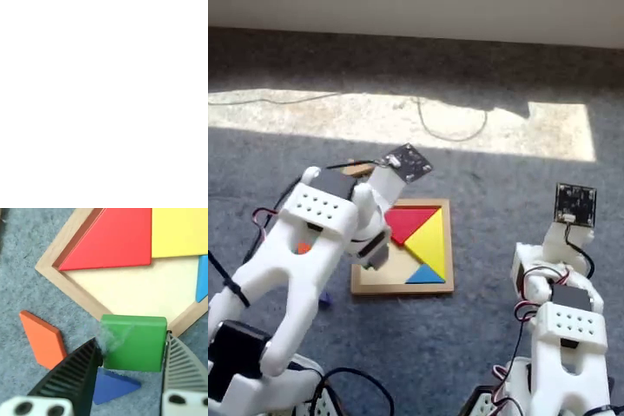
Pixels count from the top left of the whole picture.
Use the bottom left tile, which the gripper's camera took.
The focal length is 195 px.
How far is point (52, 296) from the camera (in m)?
0.16
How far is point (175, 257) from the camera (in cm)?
14.3
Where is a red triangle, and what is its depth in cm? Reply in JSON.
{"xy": [115, 240], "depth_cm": 13.5}
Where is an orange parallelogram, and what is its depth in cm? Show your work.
Location: (44, 338)
Edge pixels: (29, 343), (59, 330)
Size in the image = sqrt((59 - 29)^2 + (343 - 330)^2) = 33 px
Physical size ≈ 2.8 cm
Depth = focal length * physical size / size in the image = 195 * 2.8 / 33 = 16.5 cm
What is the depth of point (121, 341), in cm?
12.1
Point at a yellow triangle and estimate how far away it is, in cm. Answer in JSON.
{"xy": [193, 232], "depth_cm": 13.1}
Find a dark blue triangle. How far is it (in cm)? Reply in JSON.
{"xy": [110, 387], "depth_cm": 17.6}
